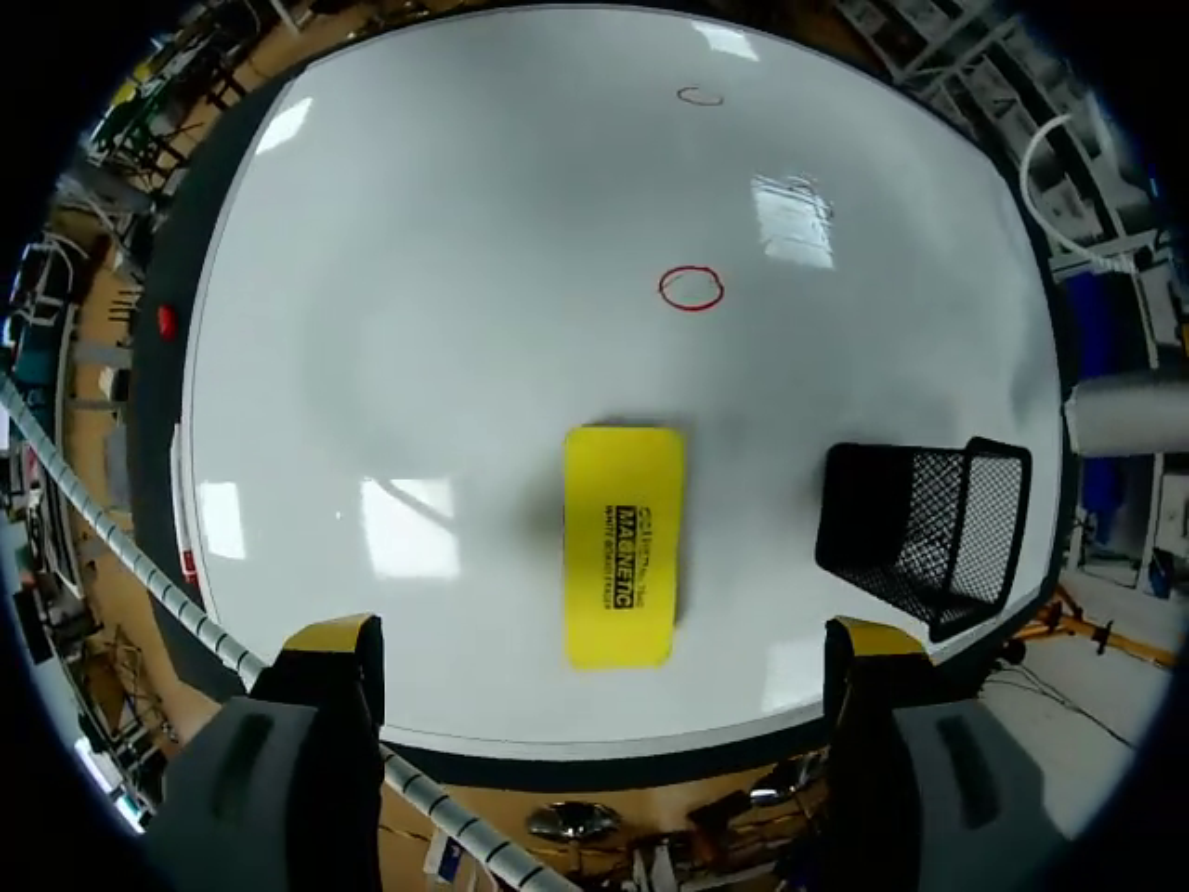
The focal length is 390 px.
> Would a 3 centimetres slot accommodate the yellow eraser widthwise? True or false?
False.
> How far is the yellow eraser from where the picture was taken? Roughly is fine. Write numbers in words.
Sixteen centimetres.
